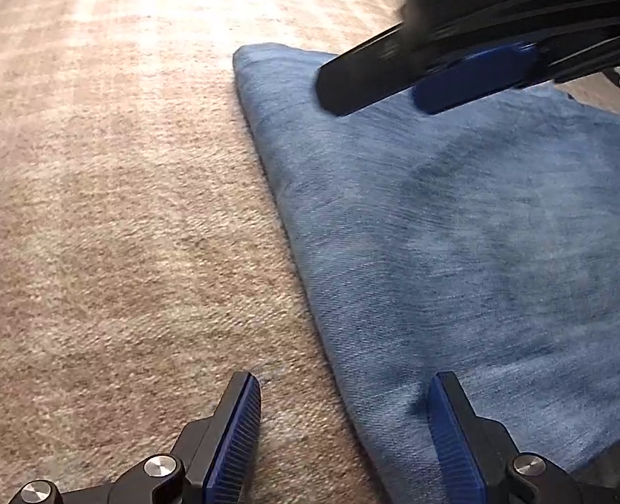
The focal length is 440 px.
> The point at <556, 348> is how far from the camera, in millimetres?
150
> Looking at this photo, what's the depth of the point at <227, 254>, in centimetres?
19.9
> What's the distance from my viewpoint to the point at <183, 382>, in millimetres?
155
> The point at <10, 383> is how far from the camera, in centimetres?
13.4
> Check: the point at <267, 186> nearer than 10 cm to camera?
No.
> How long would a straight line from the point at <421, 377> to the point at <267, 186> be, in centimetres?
13.7
